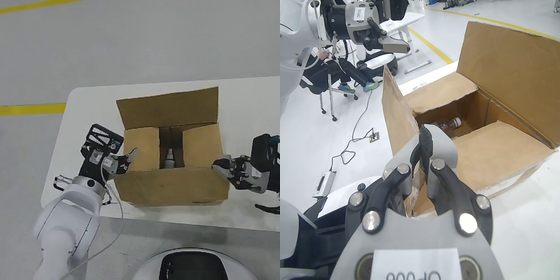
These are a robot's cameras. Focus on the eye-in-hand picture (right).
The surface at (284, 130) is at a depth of 220 centimetres.
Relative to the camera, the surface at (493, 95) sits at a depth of 26 centimetres.
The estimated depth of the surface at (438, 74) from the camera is 67 centimetres.
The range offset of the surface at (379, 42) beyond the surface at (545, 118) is 4 centimetres.
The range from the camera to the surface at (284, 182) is 149 centimetres.
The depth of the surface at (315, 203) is 79 centimetres.
